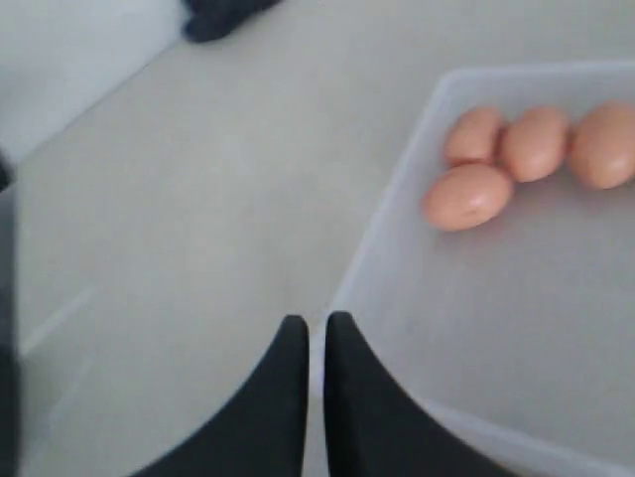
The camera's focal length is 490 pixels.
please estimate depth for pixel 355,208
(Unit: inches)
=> Close to 17.0 in.
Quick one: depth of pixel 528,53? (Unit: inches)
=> 17.8 in, roughly.
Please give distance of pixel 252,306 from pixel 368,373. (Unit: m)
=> My estimate is 0.338 m.
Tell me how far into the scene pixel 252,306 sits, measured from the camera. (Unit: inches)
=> The camera is 16.4 in from pixel 252,306.
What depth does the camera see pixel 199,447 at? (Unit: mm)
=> Pixel 199,447 sits about 66 mm away.
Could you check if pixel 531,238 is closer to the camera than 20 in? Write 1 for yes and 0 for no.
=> 1
